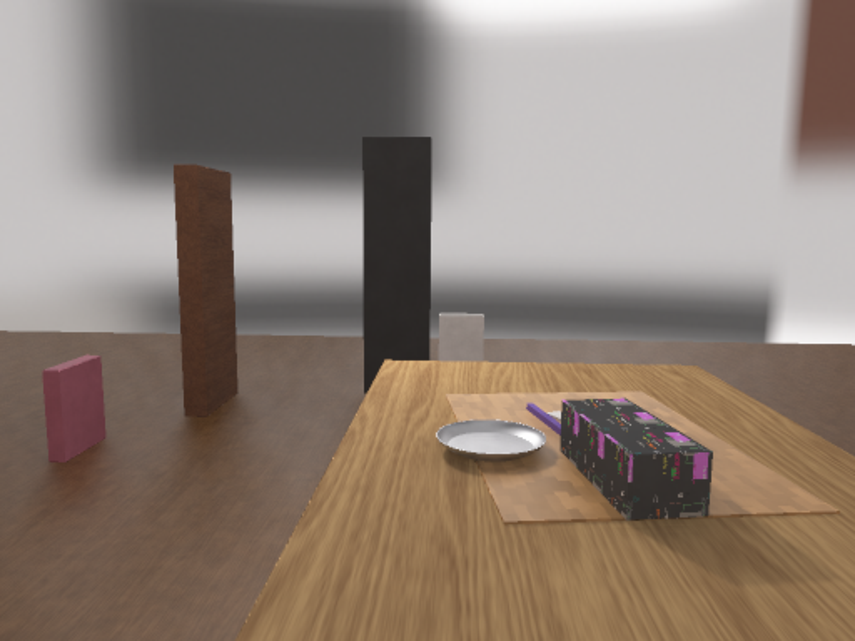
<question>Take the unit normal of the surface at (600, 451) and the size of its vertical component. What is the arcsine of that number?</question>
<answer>0°</answer>
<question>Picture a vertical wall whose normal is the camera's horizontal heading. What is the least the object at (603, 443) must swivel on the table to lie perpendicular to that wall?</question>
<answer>7°</answer>
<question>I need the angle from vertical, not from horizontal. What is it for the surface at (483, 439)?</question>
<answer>89°</answer>
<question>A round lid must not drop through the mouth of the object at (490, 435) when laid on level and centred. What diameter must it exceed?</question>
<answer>131 mm</answer>
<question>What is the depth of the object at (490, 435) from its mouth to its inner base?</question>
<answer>12 mm</answer>
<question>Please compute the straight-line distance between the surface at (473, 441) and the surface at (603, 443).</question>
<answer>200 mm</answer>
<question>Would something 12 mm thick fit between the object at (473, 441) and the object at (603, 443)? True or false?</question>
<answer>true</answer>
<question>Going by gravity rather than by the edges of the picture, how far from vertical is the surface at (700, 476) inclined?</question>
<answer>0°</answer>
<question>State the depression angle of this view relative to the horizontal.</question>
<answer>8°</answer>
